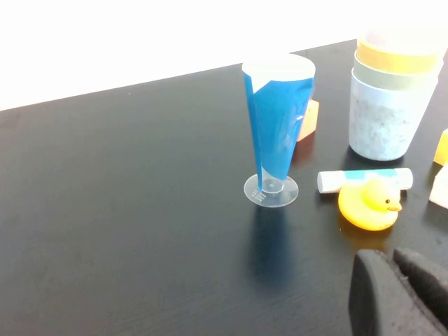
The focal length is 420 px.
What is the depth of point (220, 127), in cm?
51.5
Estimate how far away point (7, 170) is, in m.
0.441
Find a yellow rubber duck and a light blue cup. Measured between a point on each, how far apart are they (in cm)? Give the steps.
Yellow rubber duck: at (371, 206), depth: about 35.9 cm
Light blue cup: at (278, 82), depth: about 32.5 cm
Difference in the image plane: about 12.7 cm
Depth difference = 35.9 - 32.5 = 3.4 cm
Distance = sqrt(difference in the image plane^2 + depth difference^2) = sqrt(12.7^2 + 3.4^2) = 13.1 cm
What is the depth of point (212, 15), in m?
0.639
